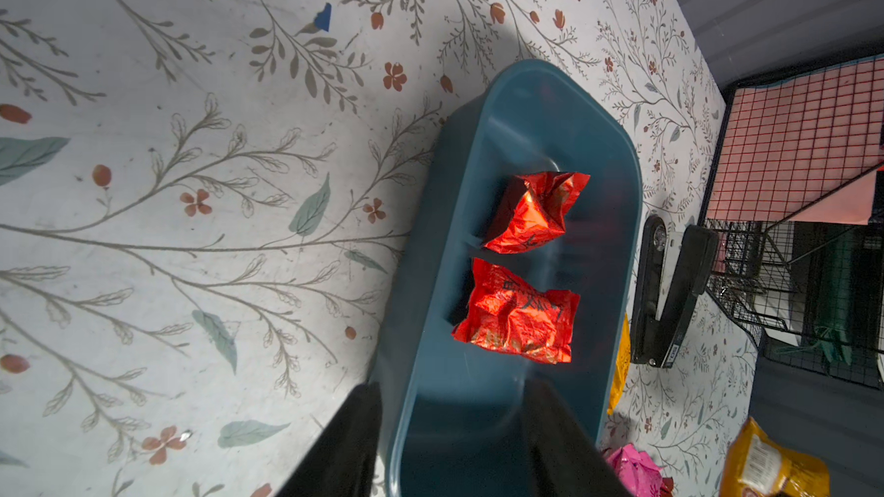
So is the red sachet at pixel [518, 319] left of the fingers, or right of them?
Right.
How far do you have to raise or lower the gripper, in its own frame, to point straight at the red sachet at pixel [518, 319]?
7.5 cm down.
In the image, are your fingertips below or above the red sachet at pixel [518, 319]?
Below.
